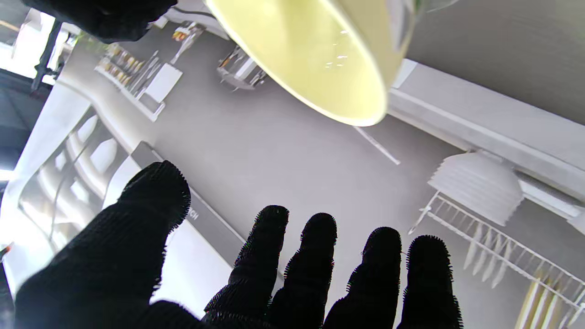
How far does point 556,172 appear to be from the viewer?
32.5cm

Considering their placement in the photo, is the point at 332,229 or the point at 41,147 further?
the point at 41,147

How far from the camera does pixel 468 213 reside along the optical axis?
1.144 feet

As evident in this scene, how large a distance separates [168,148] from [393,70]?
1.809 ft

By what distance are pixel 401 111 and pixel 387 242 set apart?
1.156 ft

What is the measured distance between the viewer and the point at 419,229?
0.36 meters

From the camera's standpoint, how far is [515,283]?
0.32m

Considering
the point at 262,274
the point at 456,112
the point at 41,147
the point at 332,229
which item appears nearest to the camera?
the point at 262,274

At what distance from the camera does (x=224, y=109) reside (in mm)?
535

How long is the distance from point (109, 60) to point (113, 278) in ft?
3.00

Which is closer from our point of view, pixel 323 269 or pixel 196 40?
pixel 323 269

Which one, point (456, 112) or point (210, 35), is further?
point (210, 35)

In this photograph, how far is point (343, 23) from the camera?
7.8 centimetres

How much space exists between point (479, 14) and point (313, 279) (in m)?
0.34

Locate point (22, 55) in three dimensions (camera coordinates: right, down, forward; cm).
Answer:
(-201.2, -90.7, 186.4)

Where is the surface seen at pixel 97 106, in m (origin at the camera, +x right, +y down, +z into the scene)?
(-0.531, -0.192, 0.698)

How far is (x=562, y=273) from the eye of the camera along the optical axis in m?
0.30

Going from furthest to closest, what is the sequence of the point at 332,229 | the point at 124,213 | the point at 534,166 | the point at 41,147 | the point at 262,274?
the point at 41,147 → the point at 534,166 → the point at 332,229 → the point at 262,274 → the point at 124,213

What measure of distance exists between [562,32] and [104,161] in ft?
2.71

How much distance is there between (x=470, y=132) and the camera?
0.37m

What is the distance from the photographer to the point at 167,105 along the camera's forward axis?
59.6 centimetres

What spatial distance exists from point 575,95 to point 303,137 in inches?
14.03

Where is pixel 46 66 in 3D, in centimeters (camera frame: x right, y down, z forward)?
(-118.2, -53.7, 121.4)
